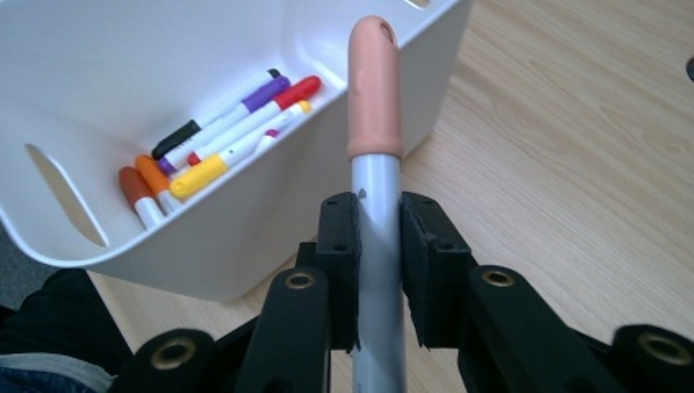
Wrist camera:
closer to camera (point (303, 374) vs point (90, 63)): point (303, 374)
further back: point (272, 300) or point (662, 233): point (662, 233)
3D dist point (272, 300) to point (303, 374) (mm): 18
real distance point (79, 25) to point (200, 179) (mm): 124
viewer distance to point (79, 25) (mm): 221
